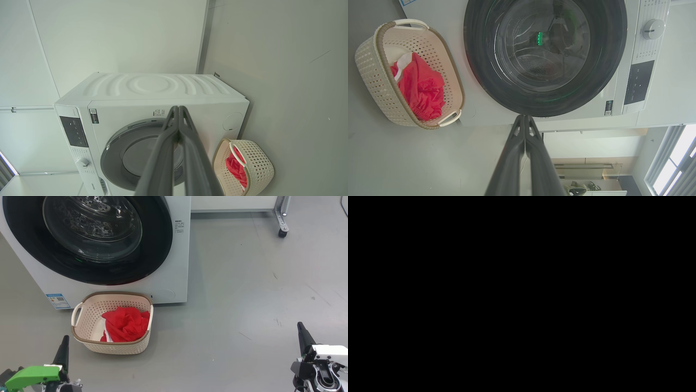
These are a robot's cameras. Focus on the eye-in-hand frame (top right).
Planning a pinch grasp on the white dial at <653, 28>: how wide is it? In mm, please.

54 mm

